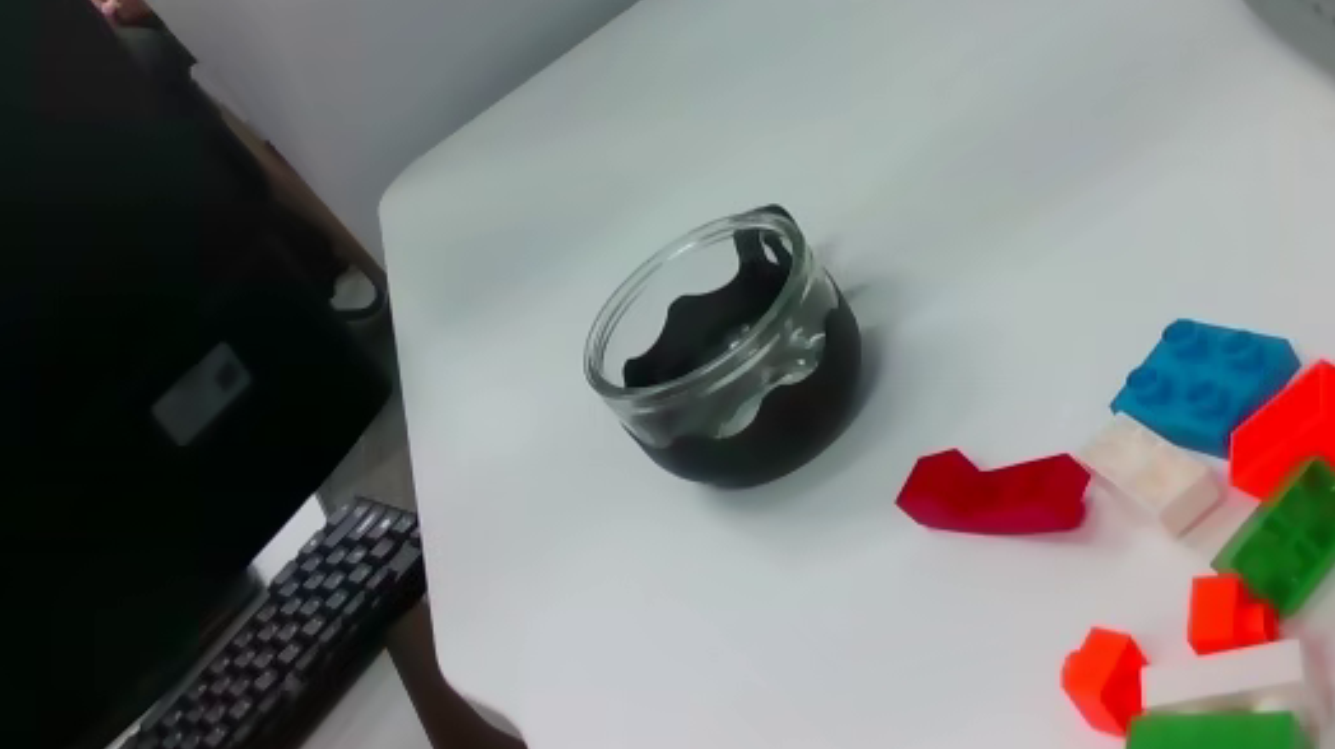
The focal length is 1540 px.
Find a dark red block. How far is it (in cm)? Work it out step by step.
Pixel: (1025, 498)
Edges: (992, 534), (994, 470)
Apparent size = sqrt((994 - 992)^2 + (534 - 470)^2) = 64 px
Actual size ≈ 1.7 cm
Depth = focal length * actual size / apparent size = 1540 * 1.7 / 64 = 40.9 cm
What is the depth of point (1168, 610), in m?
0.342
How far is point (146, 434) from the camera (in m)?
0.758
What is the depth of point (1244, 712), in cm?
30.4
